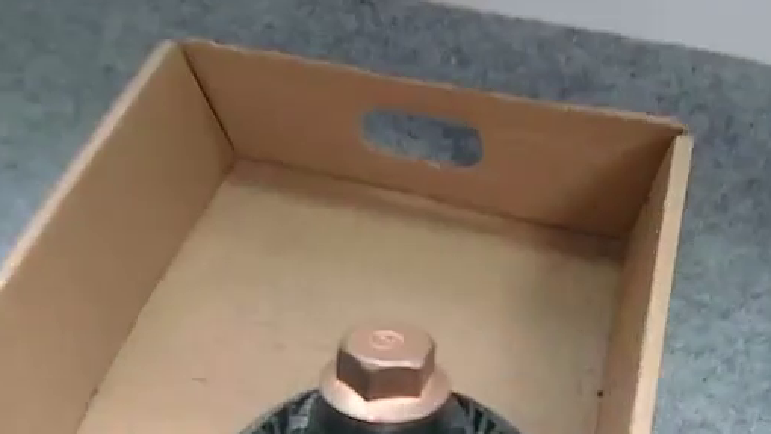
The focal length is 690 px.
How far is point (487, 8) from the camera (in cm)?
35.2
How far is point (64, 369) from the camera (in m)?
0.237
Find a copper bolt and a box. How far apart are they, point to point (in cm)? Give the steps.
Copper bolt: at (383, 378), depth ~ 10.6 cm
Box: at (238, 220), depth ~ 29.4 cm
Difference across the image ~ 8.6 cm
Depth difference = 29.4 - 10.6 = 18.8 cm
Total distance = sqrt(difference across the image**2 + depth difference**2) = sqrt(8.6**2 + 18.8**2) = 20.7 cm
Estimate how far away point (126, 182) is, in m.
0.246
